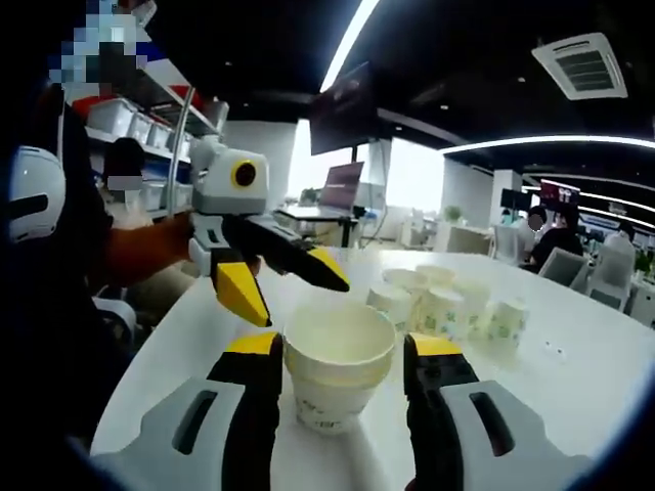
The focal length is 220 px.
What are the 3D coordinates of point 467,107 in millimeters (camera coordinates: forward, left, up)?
(2790, -2184, 2269)

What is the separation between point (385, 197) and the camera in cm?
491.8

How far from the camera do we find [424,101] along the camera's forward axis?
10.119 ft

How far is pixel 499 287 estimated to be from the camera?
0.510m

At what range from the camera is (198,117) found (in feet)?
6.048

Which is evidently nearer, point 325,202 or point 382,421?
point 382,421

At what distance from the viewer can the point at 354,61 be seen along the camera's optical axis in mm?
2240

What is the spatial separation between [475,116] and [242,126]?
4836 mm

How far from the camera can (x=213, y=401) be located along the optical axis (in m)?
0.045

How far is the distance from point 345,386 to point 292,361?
31 mm

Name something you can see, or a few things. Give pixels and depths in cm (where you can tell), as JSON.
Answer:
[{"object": "table", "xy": [573, 378]}, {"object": "loose cups", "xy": [443, 307], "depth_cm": 23.7}]

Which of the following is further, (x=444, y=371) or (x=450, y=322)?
(x=450, y=322)

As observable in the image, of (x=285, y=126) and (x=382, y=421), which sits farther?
(x=285, y=126)

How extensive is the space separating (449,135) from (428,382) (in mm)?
5357

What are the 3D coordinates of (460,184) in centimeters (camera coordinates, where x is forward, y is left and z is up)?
(535.6, -335.7, 152.5)

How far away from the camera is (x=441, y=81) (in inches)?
89.51

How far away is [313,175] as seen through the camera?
179.26 inches

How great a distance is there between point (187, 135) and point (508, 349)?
8.923ft
